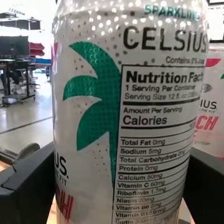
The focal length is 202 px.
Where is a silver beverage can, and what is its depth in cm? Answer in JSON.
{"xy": [131, 112], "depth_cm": 6.2}
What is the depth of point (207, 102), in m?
0.19
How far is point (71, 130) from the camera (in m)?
0.07
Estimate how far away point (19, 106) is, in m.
4.15
